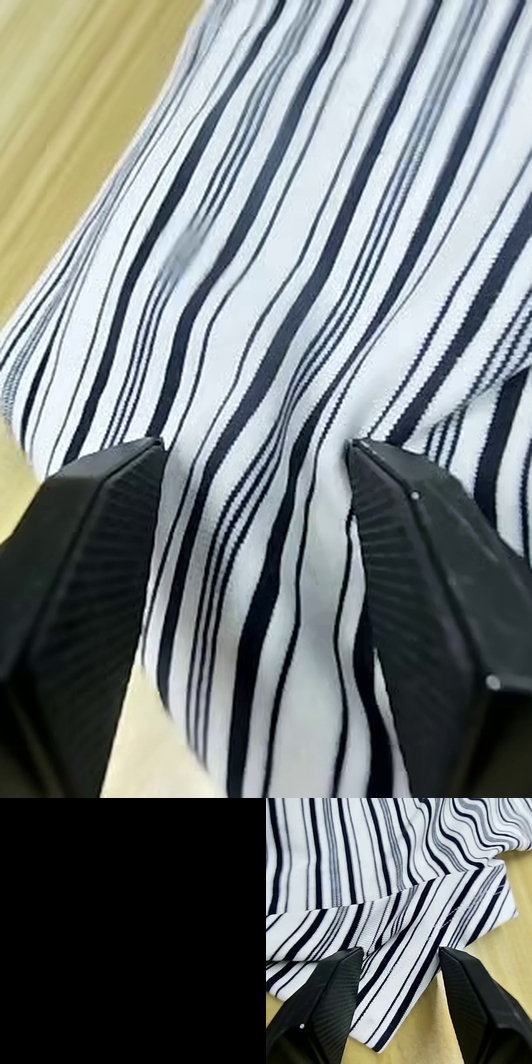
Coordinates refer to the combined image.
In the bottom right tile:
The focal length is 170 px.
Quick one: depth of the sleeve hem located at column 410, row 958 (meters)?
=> around 0.103 m
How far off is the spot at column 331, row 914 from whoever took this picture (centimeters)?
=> around 10.7 cm
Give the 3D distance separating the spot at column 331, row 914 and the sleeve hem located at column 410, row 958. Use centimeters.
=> around 5.6 cm
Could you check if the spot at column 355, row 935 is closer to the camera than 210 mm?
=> yes
